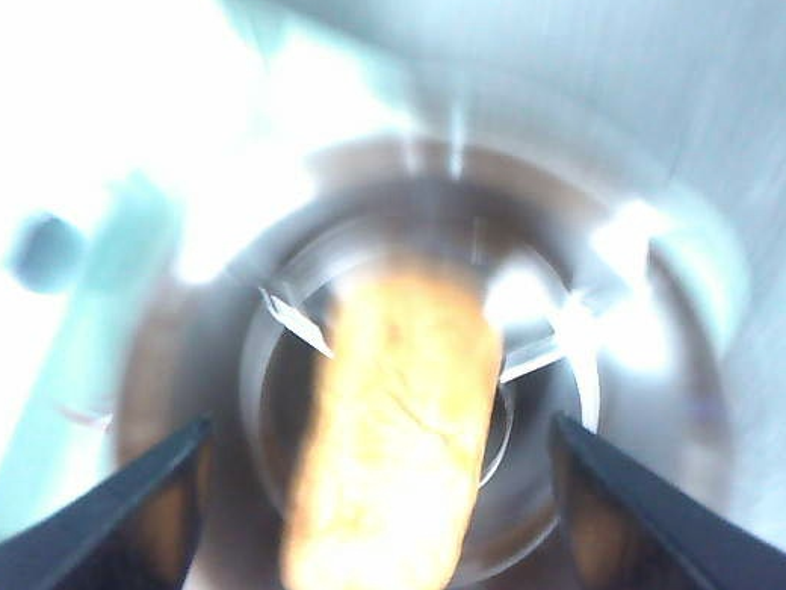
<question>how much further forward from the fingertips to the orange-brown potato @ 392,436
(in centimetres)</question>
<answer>3.7 cm or so.</answer>
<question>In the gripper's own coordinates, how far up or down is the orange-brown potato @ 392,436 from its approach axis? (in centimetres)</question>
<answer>It's 2.5 cm down in the gripper's frame.</answer>
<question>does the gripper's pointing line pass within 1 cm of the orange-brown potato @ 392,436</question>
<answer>no</answer>
